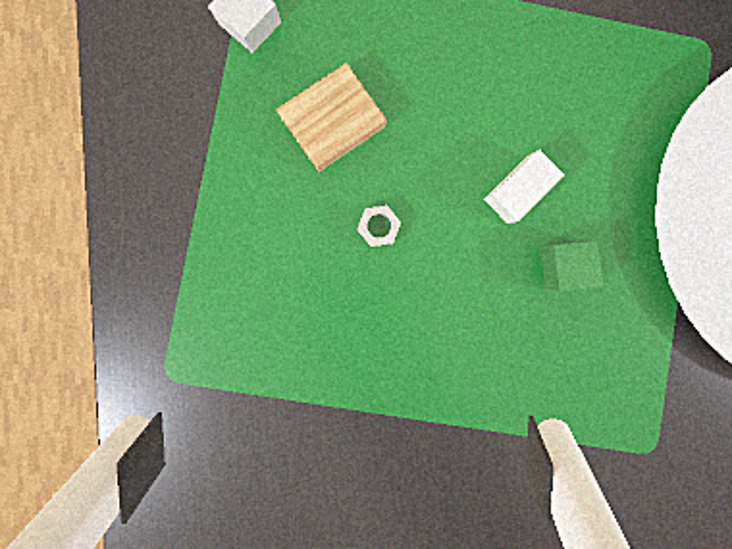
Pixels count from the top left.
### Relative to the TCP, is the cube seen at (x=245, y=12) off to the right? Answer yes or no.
No

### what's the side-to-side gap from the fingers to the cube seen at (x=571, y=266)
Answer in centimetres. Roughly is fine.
12 centimetres to the right

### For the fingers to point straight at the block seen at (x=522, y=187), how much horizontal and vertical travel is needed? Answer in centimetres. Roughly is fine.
9 centimetres to the right, 1 centimetre up

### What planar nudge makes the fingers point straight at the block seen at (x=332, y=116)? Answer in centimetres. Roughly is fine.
4 centimetres to the left, 6 centimetres up

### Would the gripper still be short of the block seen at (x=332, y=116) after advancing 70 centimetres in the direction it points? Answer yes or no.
No

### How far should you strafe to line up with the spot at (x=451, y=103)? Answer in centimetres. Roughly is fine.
4 centimetres to the right

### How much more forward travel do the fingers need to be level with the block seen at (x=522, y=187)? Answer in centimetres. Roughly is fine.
28 centimetres

